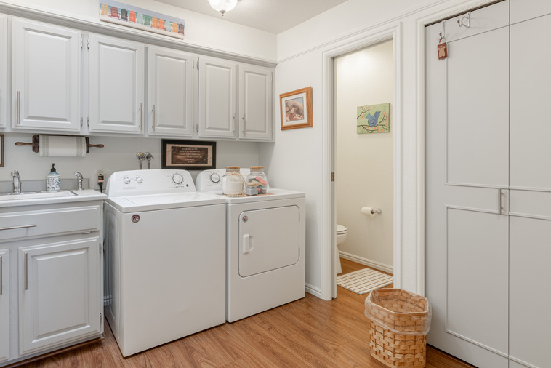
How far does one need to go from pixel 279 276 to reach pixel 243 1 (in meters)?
2.22

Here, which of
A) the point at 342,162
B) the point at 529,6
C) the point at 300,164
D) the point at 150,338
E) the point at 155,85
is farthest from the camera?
the point at 342,162

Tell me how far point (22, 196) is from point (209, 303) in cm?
140

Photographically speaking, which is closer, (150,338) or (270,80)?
(150,338)

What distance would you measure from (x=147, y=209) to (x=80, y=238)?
0.44 metres

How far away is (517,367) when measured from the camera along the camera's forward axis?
6.10 feet

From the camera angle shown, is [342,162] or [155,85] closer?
[155,85]

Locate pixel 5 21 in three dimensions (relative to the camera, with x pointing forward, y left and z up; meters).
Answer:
(1.95, 1.67, 1.00)

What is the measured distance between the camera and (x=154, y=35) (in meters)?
2.51

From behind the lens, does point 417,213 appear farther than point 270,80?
No

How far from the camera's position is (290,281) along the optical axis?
286cm

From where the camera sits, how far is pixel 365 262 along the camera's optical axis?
12.8 feet

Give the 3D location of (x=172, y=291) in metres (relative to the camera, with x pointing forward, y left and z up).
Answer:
(2.22, 0.68, -0.70)

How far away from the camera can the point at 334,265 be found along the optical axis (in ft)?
9.80

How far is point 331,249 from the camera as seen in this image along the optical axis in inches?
115

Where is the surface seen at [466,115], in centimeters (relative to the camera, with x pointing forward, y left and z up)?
(198, -111, 41)

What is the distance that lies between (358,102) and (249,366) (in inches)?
116

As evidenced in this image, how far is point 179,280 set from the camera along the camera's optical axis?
225cm

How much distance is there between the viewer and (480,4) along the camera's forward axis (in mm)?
1868

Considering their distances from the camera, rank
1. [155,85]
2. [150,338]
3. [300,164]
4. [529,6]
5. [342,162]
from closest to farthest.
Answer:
1. [529,6]
2. [150,338]
3. [155,85]
4. [300,164]
5. [342,162]

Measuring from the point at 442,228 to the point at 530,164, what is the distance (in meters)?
0.60

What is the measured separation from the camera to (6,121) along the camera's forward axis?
2.00m

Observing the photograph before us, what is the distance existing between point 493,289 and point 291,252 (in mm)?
1391
